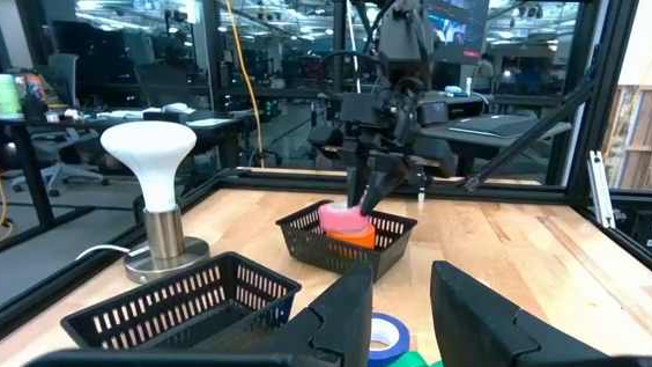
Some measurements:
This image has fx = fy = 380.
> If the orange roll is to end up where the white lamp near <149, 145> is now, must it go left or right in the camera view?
left
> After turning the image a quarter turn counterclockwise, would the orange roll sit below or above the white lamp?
above
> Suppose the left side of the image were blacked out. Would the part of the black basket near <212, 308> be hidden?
yes
